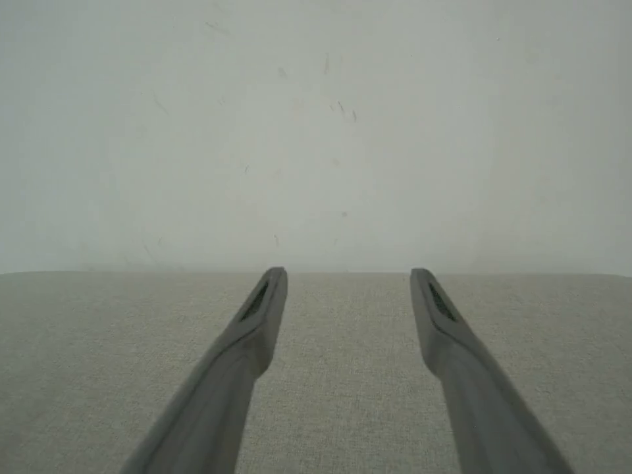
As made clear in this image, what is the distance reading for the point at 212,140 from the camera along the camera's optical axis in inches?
21.19

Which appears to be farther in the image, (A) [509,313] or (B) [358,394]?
(A) [509,313]

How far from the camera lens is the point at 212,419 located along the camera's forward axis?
0.06 m

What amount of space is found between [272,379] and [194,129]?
42.3 cm

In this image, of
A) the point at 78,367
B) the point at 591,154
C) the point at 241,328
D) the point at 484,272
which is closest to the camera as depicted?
the point at 241,328

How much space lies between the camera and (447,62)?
415 mm

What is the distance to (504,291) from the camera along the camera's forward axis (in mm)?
356

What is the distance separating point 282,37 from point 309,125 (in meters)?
0.11

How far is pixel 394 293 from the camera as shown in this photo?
14.80 inches

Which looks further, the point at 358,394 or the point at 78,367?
the point at 78,367

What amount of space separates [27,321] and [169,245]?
0.27 meters

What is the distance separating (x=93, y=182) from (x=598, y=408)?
77.5 cm

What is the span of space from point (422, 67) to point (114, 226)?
613mm

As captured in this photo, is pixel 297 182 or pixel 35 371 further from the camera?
pixel 297 182

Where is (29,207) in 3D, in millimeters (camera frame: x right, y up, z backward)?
(-570, 57, -688)

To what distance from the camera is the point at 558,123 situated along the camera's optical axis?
409 mm

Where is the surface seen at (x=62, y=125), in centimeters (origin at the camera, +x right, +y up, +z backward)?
(-42.8, 18.8, -59.0)

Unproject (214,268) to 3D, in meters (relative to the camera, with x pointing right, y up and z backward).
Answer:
(-0.197, -0.063, -0.650)

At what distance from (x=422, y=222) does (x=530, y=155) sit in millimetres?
180

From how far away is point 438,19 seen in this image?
399 mm

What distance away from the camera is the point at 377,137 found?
0.47 metres

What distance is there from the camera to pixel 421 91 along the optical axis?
43.7 cm

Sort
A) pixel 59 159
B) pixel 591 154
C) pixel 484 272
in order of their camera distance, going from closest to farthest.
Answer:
1. pixel 591 154
2. pixel 484 272
3. pixel 59 159
